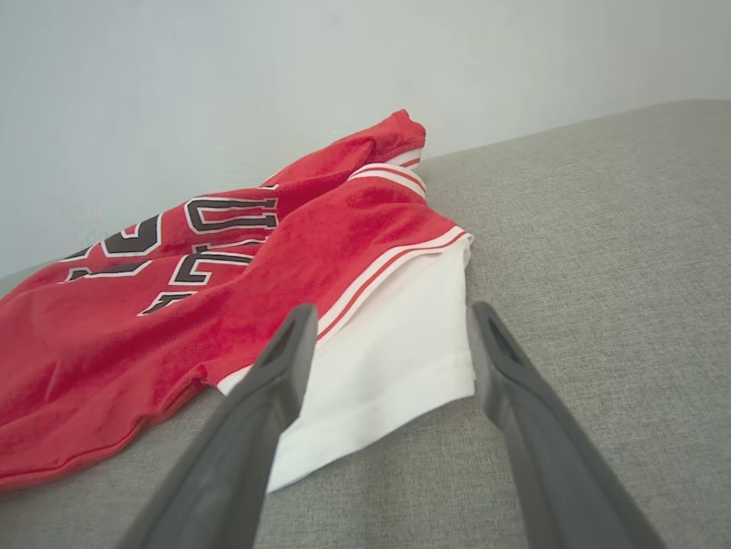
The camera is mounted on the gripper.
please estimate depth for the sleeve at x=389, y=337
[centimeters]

17.7

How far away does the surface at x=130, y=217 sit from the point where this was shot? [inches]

27.0

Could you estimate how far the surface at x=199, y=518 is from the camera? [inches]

2.2

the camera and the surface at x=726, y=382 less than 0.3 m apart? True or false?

true

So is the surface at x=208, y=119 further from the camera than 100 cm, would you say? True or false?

false

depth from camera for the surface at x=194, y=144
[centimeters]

61.1

